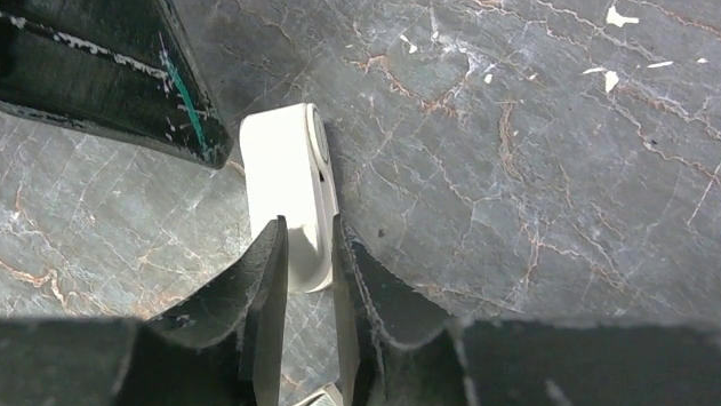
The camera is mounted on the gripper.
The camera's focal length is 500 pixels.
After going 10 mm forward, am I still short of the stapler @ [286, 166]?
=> Yes.
